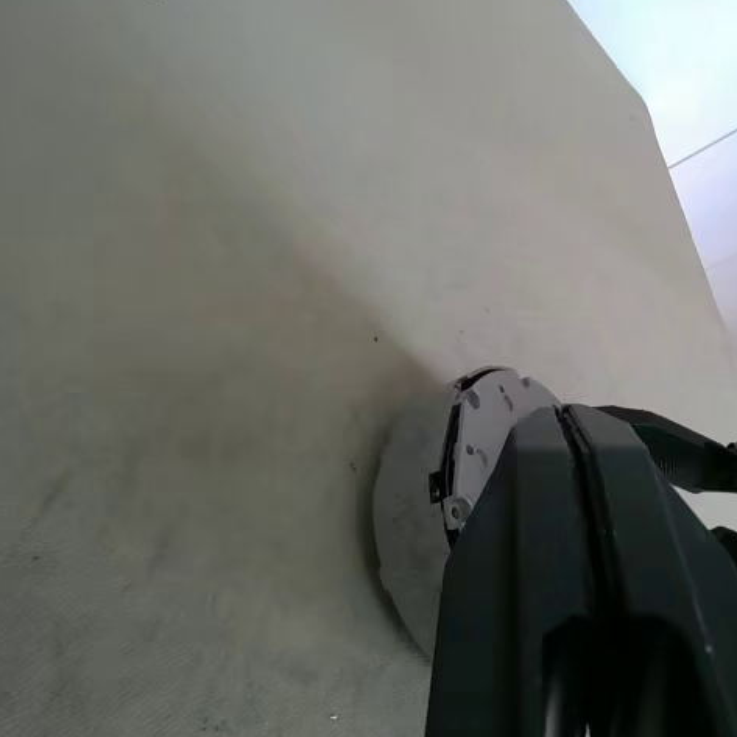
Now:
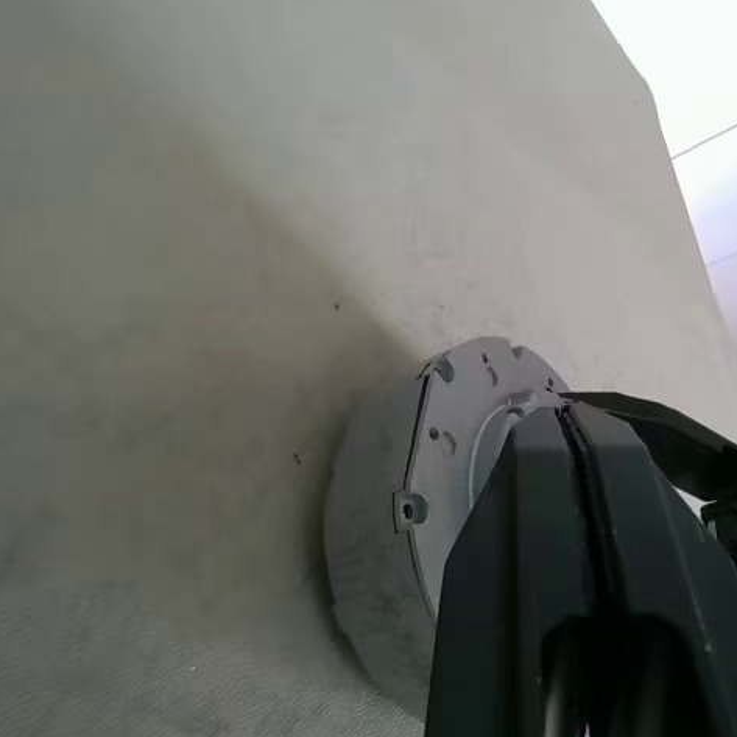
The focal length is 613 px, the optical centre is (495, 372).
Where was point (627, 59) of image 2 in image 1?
[622, 78]
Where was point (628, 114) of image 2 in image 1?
[625, 132]
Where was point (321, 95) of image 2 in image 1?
[352, 158]
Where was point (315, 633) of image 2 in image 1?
[375, 606]
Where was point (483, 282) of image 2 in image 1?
[496, 307]
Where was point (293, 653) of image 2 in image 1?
[359, 622]
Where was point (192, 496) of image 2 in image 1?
[278, 499]
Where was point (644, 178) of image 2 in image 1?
[642, 192]
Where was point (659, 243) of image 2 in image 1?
[659, 254]
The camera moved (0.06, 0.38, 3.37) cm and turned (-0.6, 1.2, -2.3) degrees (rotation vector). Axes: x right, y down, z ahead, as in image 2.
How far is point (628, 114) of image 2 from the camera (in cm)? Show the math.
In image 1: (625, 132)
Lens distortion: small
Corrected for the turn = (625, 132) rotated by (0.6, -1.2, 2.3) degrees = (622, 131)
Shift in y = 131 - 114 = 17 px
Pixels from centre = 131 - 372 = -241 px
Depth = (focal length * move down - pixels from centre * move ahead) / shift = (613 * 0.38 - (-241) * 3.37) / 17 = (232.94 - (-812.17)) / 17 = 1045.11 / 17 = 61.5 cm
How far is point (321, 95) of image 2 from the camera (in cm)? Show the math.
In image 1: (352, 158)
Lens distortion: small
Corrected for the turn = (352, 158) rotated by (0.6, -1.2, 2.3) degrees = (347, 144)
Shift in y = 144 - 95 = 49 px
Pixels from centre = 144 - 372 = -228 px
Depth = (focal length * move down - pixels from centre * move ahead) / shift = (613 * 0.38 - (-228) * 3.37) / 49 = (232.94 - (-768.36)) / 49 = 1001.3 / 49 = 20.4 cm
